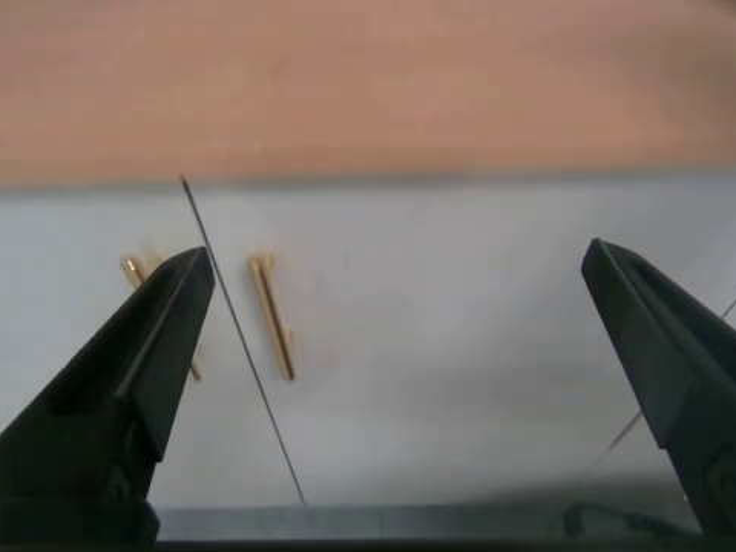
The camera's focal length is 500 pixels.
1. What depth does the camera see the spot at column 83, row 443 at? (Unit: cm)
Around 7.1 centimetres.
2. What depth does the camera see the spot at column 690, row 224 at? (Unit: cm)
Around 30.6 centimetres.
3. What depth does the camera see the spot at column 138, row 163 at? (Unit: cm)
Around 24.4 centimetres.
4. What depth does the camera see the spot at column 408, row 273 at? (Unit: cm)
Around 34.0 centimetres.
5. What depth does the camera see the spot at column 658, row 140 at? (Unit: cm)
Around 23.8 centimetres.
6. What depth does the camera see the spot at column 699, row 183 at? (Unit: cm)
Around 27.9 centimetres.
